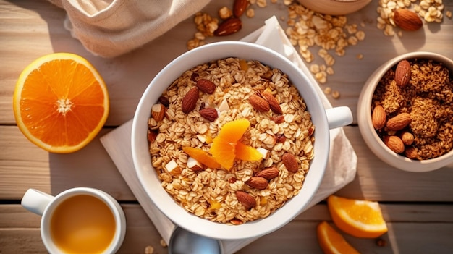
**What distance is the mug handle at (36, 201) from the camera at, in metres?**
Around 0.444 meters

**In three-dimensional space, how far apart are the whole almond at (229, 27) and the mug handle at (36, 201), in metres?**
Around 0.201 meters

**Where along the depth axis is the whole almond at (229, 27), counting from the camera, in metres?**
Around 0.490 meters

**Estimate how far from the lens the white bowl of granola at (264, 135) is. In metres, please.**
Around 0.418 meters

